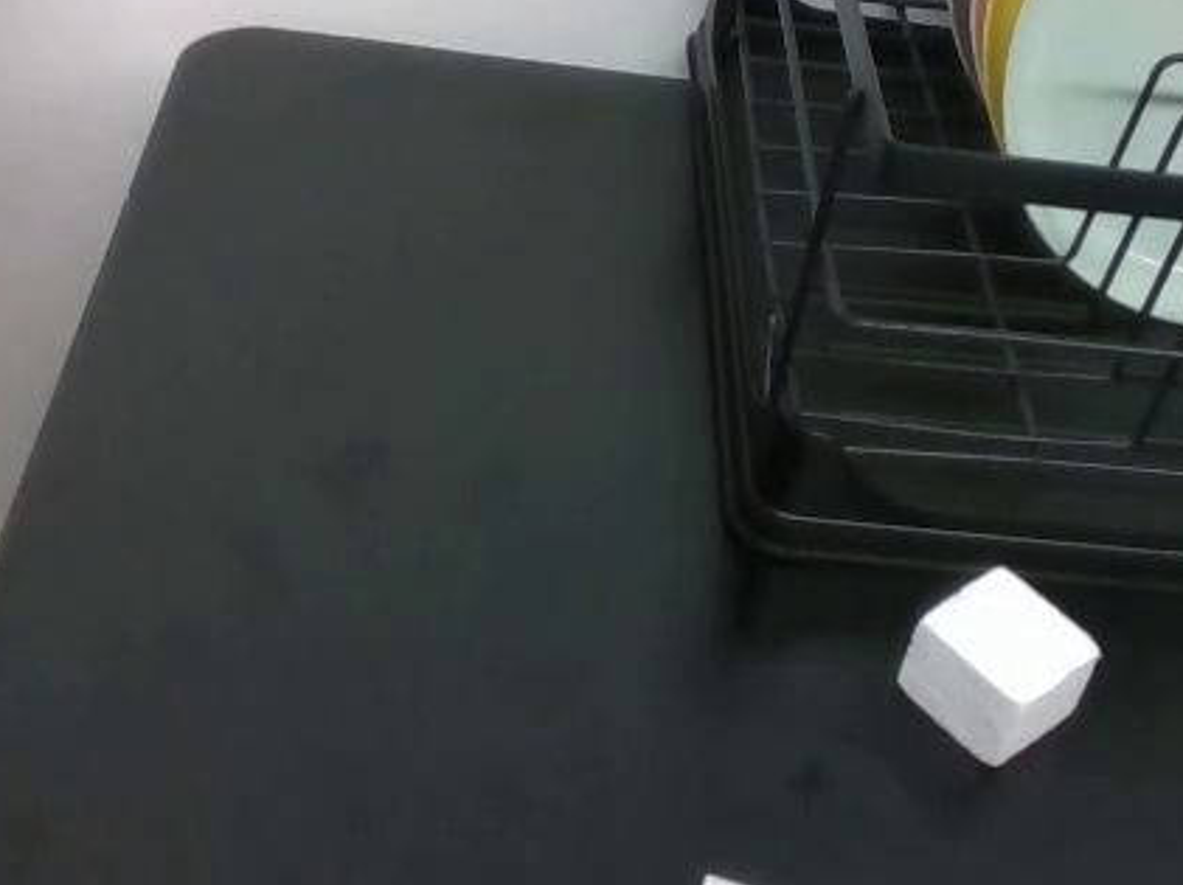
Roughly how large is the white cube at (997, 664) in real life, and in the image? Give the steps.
Physical size ≈ 4.3 cm
Edge pixels: (939, 606), (1057, 723)
Size in pixels = √((1057 − 939)² + (723 − 606)²) = 166 px
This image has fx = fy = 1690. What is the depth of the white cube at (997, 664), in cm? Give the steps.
Distance = focal length × physical size / size in pixels = 1690 × 4.3 / 166 = 43.8 cm
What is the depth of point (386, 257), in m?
0.575
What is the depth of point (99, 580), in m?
0.443
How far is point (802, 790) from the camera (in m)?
0.426
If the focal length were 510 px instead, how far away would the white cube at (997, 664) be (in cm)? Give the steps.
Distance = focal length × physical size / size in pixels = 510 × 4.3 / 166 = 13.2 cm
